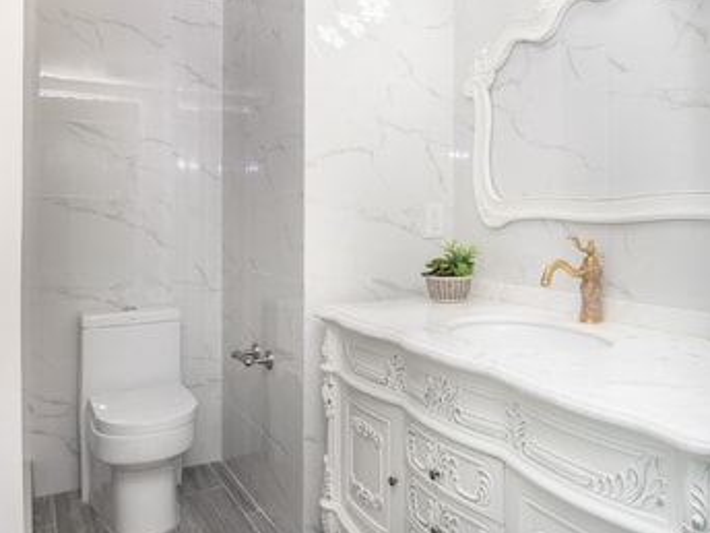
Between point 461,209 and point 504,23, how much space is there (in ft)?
2.39

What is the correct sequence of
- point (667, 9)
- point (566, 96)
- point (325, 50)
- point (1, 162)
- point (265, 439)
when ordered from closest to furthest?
point (1, 162) → point (667, 9) → point (566, 96) → point (325, 50) → point (265, 439)

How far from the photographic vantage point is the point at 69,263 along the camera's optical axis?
2938 mm

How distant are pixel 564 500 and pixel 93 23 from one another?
2840mm

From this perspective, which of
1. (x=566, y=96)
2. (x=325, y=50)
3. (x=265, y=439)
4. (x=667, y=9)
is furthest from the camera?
(x=265, y=439)

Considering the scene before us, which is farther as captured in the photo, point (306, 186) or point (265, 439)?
point (265, 439)

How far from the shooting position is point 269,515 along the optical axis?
2.57 meters

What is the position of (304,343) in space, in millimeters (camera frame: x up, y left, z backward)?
(-274, 164, -2219)

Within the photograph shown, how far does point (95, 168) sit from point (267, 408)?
1361 mm

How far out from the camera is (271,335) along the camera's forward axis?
2.53 m

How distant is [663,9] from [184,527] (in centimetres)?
252

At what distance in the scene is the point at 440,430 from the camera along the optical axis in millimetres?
1438

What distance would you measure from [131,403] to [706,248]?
223 centimetres

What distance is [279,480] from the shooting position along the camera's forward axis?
2459 millimetres

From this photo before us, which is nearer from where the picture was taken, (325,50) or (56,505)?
(325,50)

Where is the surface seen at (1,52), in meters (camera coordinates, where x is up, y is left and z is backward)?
(0.32, 0.52, -0.98)

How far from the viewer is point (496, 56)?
2075 mm

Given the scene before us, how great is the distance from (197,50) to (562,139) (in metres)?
1.99

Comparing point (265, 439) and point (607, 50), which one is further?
point (265, 439)

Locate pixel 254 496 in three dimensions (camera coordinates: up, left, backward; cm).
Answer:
(-99, 41, -274)

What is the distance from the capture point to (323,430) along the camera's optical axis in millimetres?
2232

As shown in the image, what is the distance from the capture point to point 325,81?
2.18m

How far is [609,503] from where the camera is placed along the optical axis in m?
0.98
